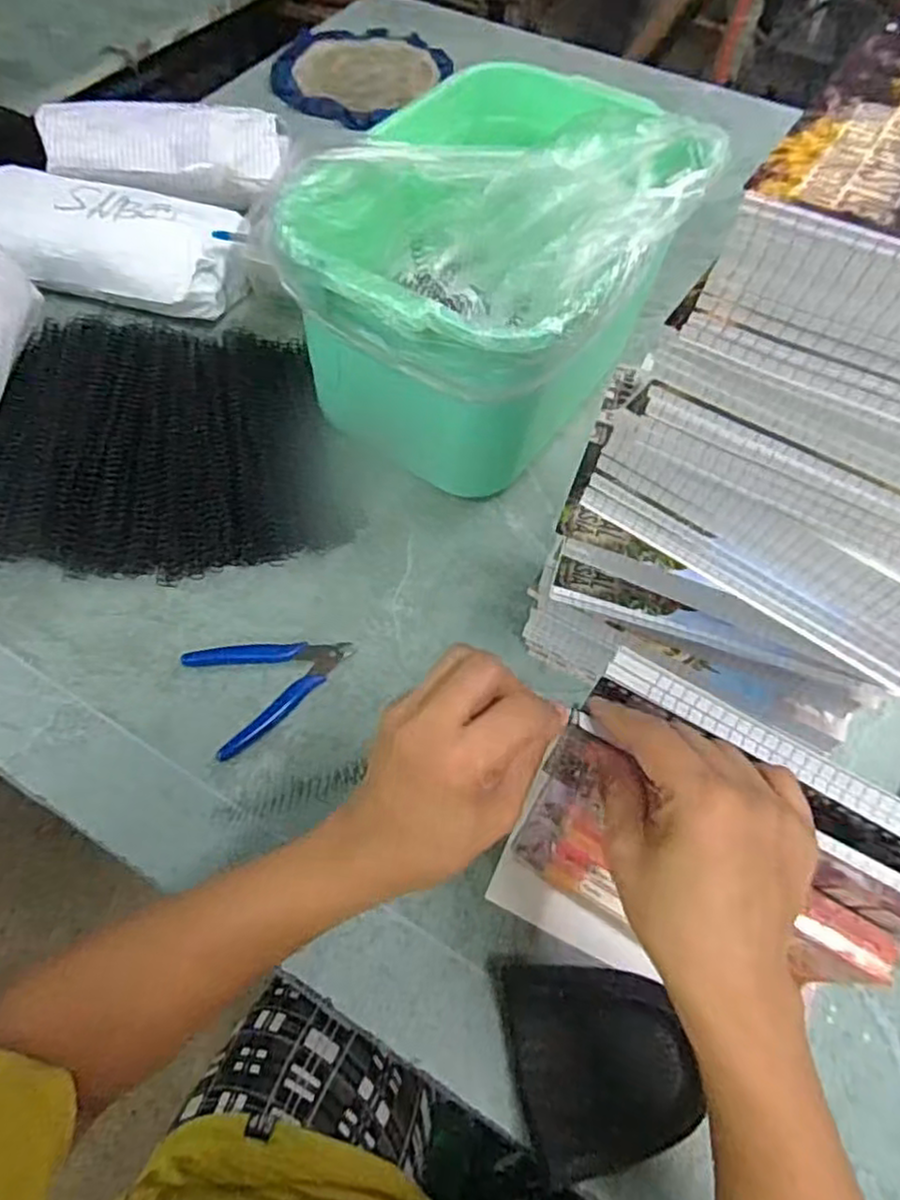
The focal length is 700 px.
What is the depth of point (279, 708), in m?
0.515
